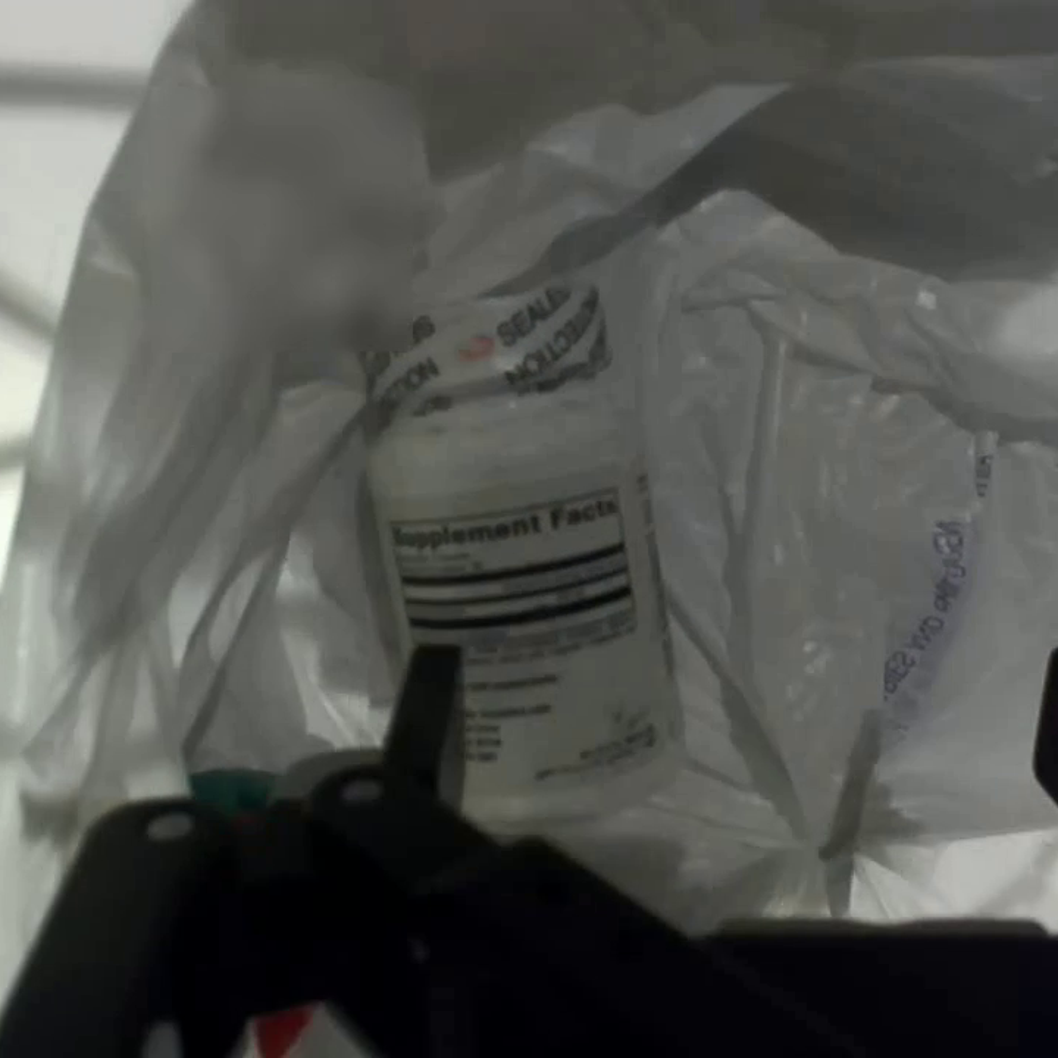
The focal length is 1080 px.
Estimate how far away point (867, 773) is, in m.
0.221
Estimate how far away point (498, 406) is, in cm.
16.1
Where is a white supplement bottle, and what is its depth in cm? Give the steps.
Location: (512, 497)
Opposite edges: (492, 398), (573, 816)
Apparent size = sqrt((573 - 492)^2 + (816 - 398)^2) = 426 px
Physical size: about 6.6 cm
Distance = focal length * physical size / apparent size = 1080 * 6.6 / 426 = 16.7 cm
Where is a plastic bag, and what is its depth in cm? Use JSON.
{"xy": [897, 225], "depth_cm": 20.7}
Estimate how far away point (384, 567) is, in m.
0.185
